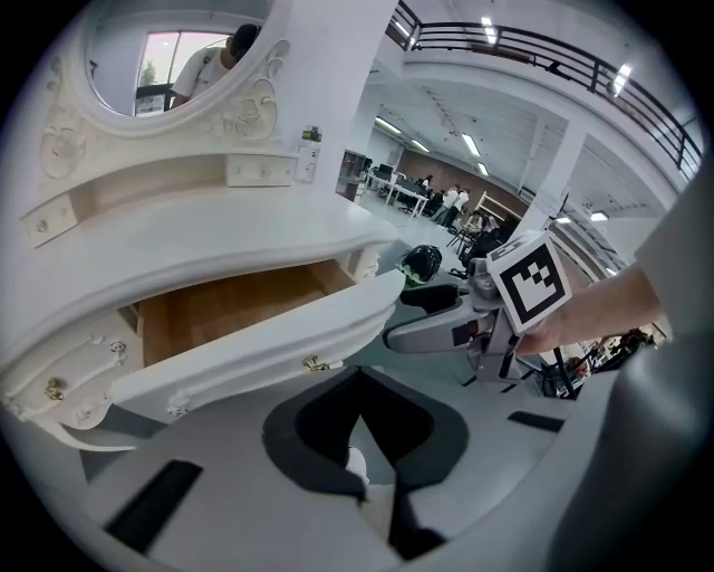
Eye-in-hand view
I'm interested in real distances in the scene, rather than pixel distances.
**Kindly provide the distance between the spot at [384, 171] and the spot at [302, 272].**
5.601 meters

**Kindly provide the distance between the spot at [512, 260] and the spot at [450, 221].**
5.486 meters

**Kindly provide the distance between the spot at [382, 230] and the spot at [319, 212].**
0.133 meters

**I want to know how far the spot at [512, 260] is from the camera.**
0.107 meters

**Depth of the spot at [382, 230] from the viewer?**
0.337 meters

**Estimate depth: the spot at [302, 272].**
0.375 meters

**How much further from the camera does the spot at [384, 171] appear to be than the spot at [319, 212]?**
4.274 meters

